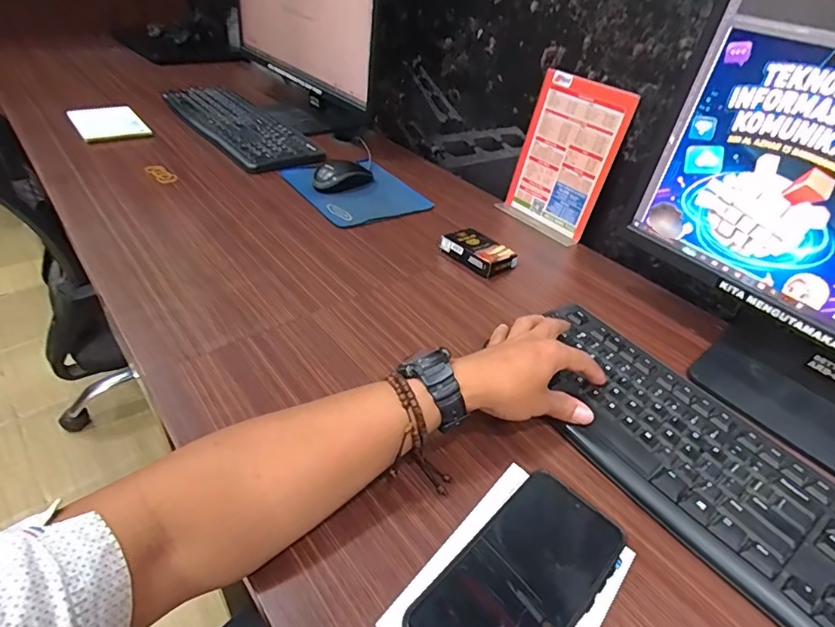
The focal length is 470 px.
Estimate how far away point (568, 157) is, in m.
0.676
